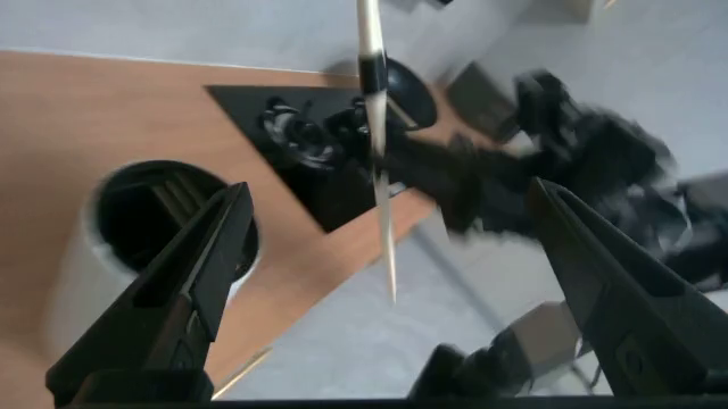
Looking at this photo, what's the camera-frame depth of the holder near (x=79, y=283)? ~10.3 inches
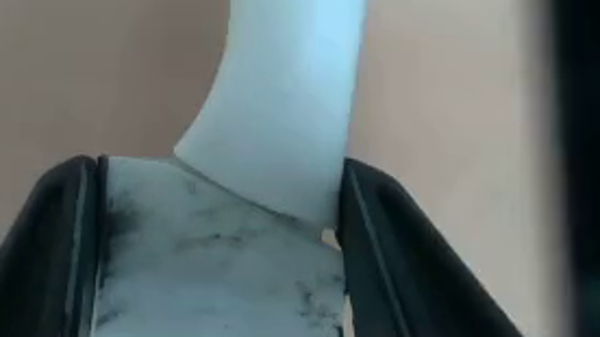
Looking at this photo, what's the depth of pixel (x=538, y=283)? ~7.9 inches
